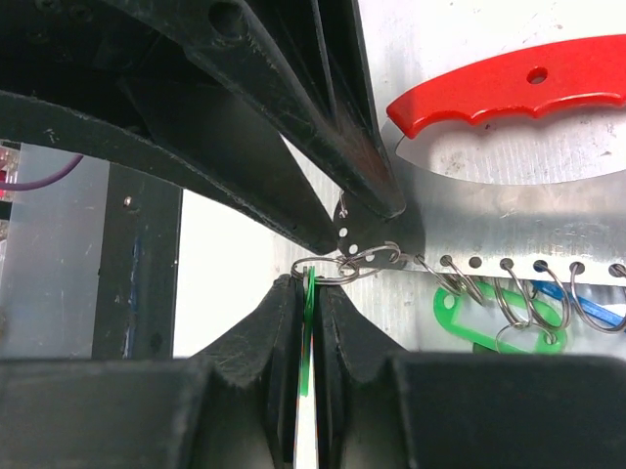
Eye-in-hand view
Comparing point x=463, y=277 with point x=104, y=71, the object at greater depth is point x=463, y=277.
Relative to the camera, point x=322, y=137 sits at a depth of 12 cm.
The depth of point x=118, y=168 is 41 cm.
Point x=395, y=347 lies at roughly 9 cm from the camera.
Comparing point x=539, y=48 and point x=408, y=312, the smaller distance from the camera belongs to point x=539, y=48.
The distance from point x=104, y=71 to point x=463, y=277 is 14 cm.
